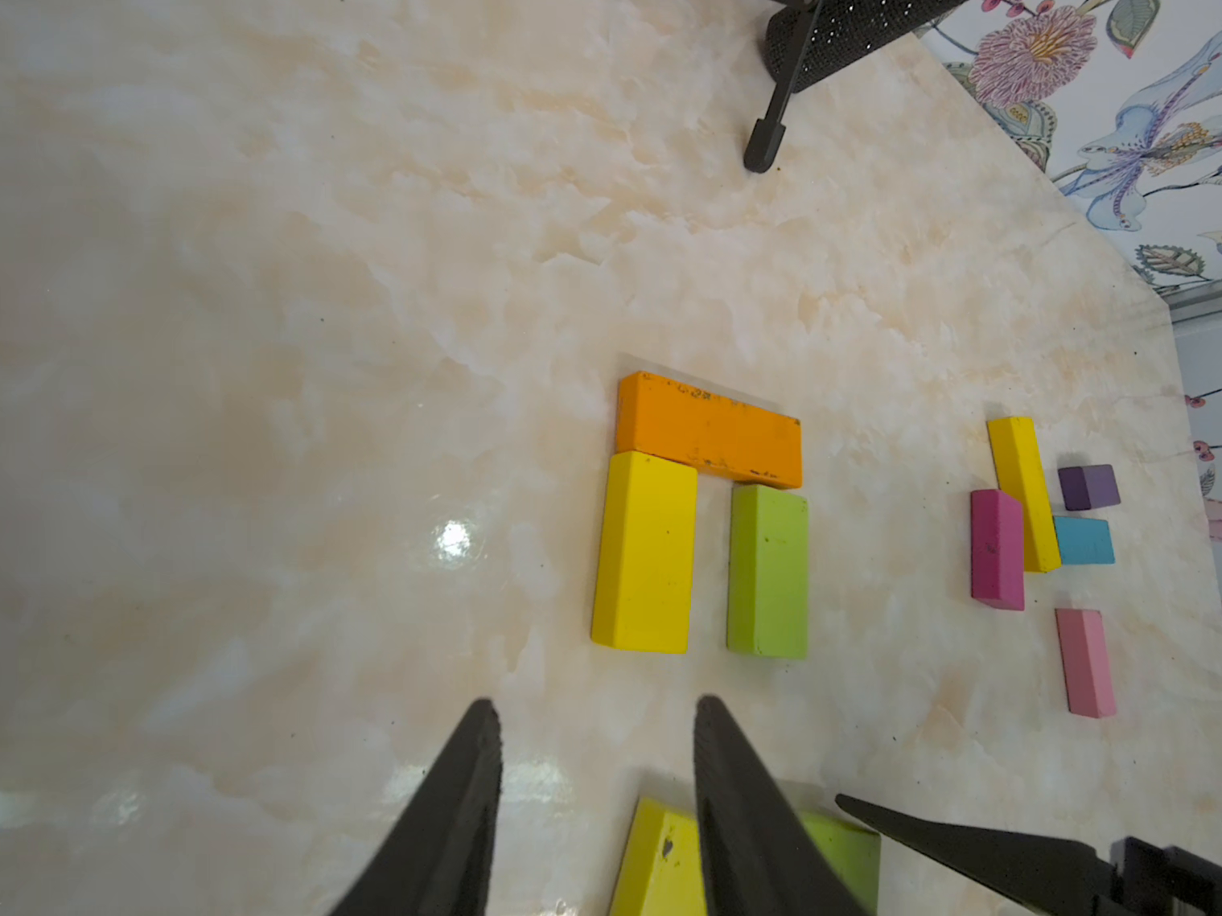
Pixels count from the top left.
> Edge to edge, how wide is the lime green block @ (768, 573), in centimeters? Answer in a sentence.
The lime green block @ (768, 573) measures 3.2 cm across.
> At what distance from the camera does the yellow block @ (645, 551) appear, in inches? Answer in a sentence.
From the viewpoint of this photo, the yellow block @ (645, 551) is 7.1 in away.
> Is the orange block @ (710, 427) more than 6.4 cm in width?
no
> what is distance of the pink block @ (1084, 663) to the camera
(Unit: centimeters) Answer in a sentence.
The pink block @ (1084, 663) is at a depth of 34.0 cm.
